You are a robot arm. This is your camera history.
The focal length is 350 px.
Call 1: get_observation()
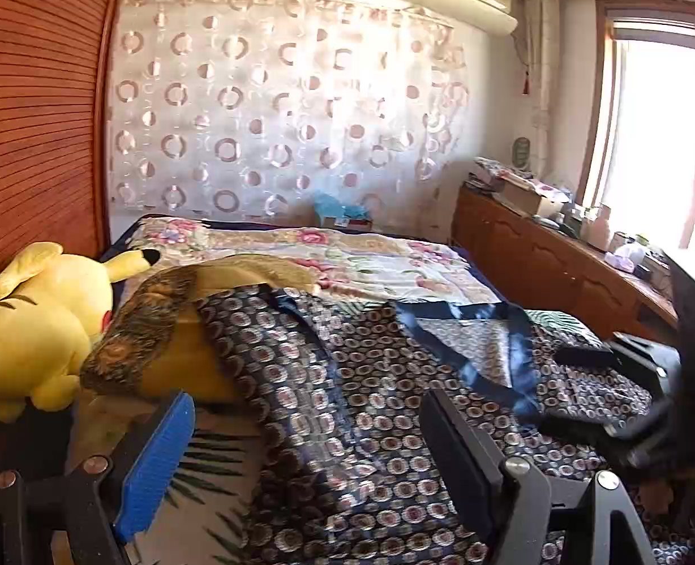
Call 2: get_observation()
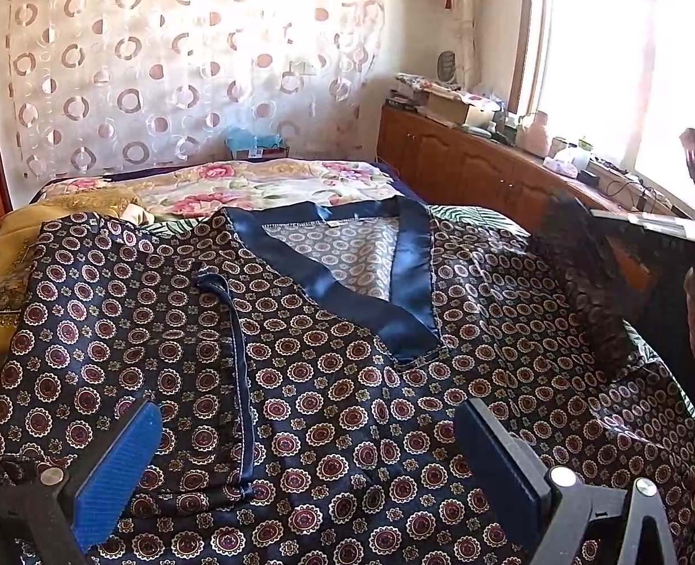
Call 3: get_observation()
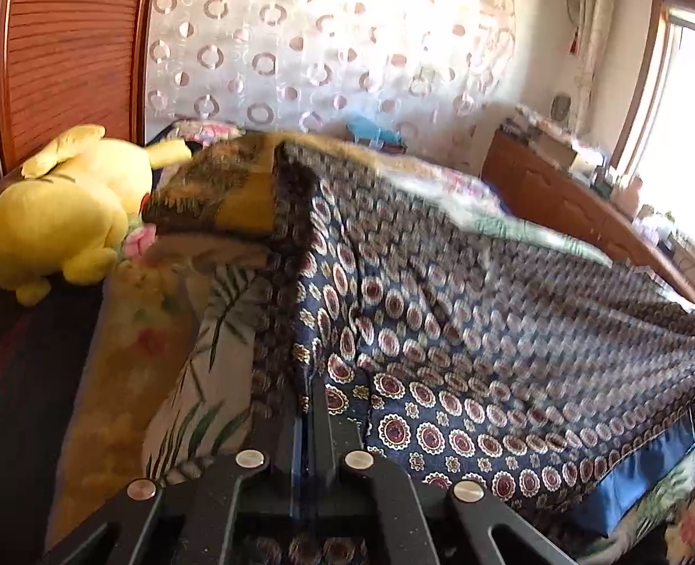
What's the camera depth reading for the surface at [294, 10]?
approximately 1.445 m

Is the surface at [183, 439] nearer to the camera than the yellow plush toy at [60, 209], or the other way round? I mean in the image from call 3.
the surface at [183, 439]

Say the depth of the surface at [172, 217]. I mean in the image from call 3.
approximately 0.222 m

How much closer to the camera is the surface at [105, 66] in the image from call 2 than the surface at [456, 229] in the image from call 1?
1.047 m

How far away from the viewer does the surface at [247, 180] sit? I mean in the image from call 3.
approximately 0.265 m

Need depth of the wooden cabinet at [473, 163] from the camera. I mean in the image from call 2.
approximately 1.532 m

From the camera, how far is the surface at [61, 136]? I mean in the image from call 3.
approximately 0.409 m

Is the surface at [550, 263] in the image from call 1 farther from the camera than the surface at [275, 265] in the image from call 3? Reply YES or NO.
YES

